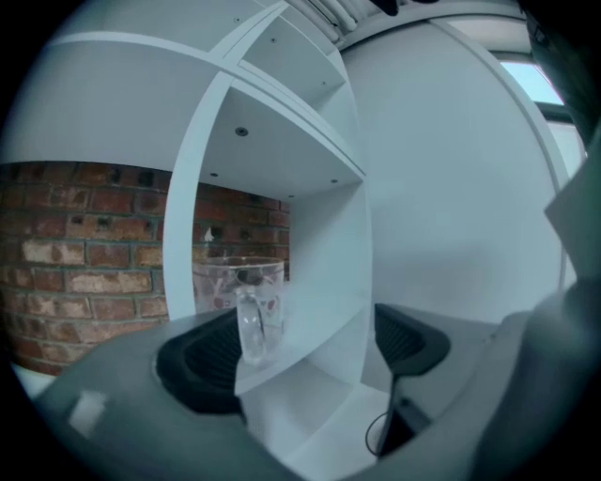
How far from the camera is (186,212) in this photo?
0.209ft

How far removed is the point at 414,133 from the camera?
0.418 metres

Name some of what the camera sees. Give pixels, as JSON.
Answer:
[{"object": "thin cable", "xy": [381, 431]}, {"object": "clear glass mug", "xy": [238, 293]}]

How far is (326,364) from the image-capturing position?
0.978ft

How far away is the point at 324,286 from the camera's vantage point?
0.318 metres

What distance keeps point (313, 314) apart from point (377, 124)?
78.9 cm

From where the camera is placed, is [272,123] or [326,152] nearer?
[272,123]

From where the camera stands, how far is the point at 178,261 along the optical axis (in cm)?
6.1

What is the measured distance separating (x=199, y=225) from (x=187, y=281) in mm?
325

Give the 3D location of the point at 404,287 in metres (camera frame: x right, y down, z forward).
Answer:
(0.358, 0.183, 0.446)

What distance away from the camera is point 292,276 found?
0.390 meters

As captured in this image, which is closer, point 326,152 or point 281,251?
point 326,152

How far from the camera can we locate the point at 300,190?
318 mm

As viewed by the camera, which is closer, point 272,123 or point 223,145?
point 272,123

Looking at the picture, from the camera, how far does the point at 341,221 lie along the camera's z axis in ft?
0.968

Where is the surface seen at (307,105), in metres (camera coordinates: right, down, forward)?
(0.001, -0.164, 0.138)

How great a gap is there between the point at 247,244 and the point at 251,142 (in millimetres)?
311

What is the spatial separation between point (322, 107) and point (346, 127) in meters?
0.132
